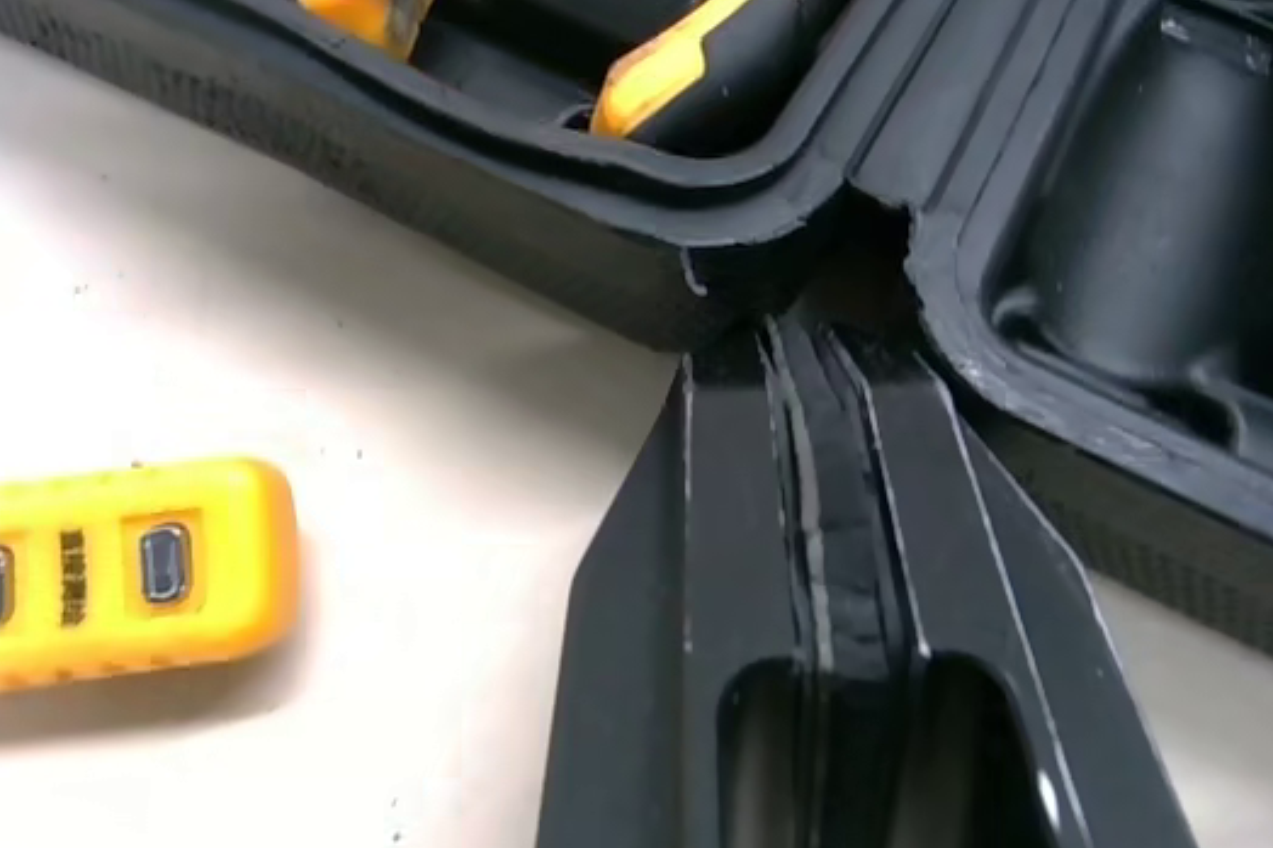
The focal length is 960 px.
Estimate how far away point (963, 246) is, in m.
0.09
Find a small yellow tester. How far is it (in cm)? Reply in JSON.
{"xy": [117, 567], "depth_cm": 8.3}
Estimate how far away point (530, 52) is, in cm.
11.1
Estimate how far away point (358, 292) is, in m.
0.11
